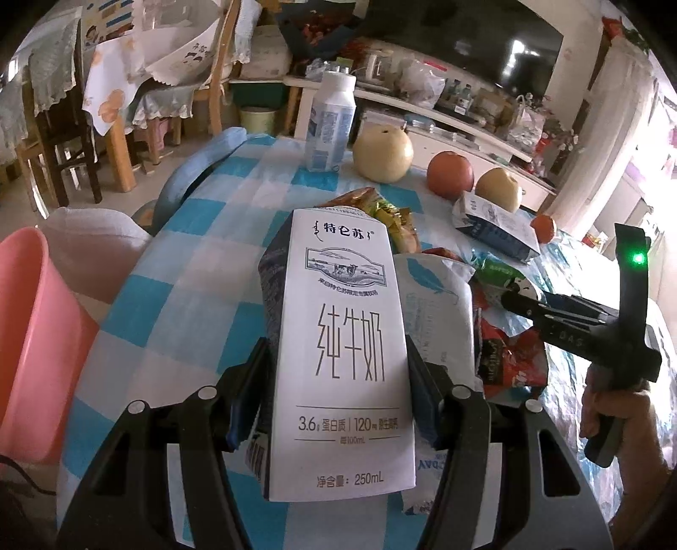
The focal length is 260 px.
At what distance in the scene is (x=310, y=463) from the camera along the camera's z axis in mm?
66

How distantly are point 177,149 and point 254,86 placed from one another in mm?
608

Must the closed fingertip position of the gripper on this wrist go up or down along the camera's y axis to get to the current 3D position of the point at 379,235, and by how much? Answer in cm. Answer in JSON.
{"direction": "up", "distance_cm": 5.6}

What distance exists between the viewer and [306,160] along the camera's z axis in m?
0.32

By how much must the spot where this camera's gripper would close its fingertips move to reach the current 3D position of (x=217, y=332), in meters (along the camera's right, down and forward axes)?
(-0.077, 0.002, 0.026)

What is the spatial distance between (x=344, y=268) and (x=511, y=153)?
5.346ft

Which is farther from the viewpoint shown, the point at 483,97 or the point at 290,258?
the point at 483,97

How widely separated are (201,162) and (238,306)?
22.4cm

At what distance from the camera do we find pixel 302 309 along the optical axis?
0.302 feet

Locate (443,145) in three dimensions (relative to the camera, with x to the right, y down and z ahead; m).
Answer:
(0.573, -0.686, 1.153)

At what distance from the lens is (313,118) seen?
272 millimetres

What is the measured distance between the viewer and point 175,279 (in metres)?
0.17

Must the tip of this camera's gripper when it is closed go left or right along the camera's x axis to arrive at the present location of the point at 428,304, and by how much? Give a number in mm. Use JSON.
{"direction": "right", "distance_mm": 61}

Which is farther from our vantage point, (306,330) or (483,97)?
(483,97)

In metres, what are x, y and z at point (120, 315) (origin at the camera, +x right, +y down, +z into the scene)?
(-0.160, 0.029, 0.143)

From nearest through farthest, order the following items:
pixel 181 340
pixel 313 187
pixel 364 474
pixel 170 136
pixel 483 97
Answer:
pixel 364 474
pixel 181 340
pixel 313 187
pixel 483 97
pixel 170 136

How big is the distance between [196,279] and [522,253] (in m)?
0.36

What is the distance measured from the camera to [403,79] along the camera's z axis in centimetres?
96.0

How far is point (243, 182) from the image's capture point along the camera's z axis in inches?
10.94

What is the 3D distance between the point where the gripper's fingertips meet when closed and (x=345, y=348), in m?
0.04

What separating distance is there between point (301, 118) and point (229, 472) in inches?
53.64

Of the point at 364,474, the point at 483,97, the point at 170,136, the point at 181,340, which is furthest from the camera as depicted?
the point at 170,136

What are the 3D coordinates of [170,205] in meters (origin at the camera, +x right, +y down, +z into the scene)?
(-0.188, -0.081, 0.247)

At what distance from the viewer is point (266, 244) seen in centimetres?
21.7

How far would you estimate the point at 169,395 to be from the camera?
120mm

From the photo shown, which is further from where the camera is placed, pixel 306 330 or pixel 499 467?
pixel 499 467

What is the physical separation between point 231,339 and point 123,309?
0.09m
